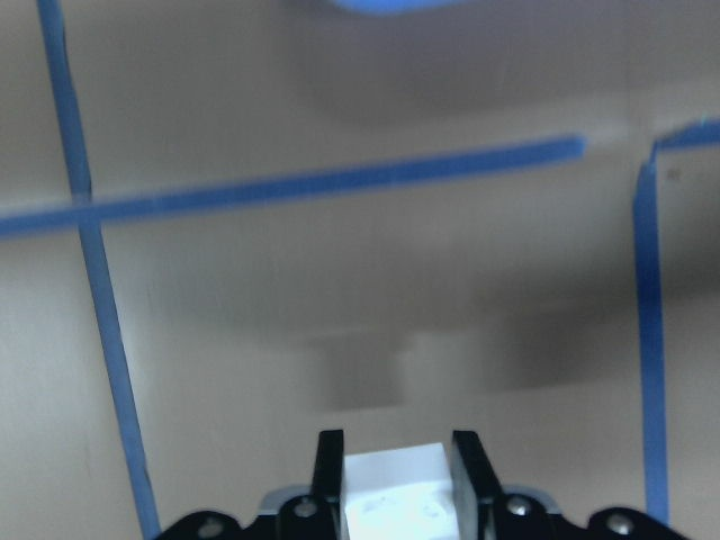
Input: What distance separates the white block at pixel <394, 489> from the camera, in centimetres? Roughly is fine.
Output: 15 centimetres.
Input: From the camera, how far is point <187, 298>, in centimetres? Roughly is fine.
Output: It's about 24 centimetres away.
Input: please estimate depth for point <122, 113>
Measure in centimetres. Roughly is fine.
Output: Estimated at 23 centimetres.
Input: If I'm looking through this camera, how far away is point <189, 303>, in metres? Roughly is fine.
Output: Its depth is about 0.24 metres.
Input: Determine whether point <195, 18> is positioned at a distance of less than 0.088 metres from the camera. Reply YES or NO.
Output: NO.
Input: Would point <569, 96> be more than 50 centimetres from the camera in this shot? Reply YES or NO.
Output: NO.
